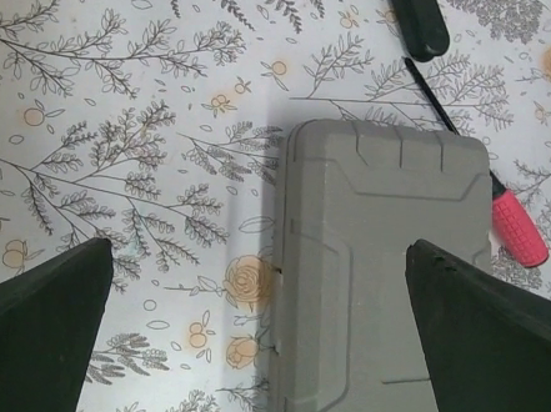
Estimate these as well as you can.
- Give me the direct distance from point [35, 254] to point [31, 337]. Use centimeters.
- About 14.8 centimetres.
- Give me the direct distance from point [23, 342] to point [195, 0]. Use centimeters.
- About 21.9 centimetres.
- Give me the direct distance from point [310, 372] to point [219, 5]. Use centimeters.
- About 20.1 centimetres.
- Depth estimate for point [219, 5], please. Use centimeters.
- 26.9 centimetres.
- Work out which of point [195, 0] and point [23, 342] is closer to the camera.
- I'd say point [23, 342].
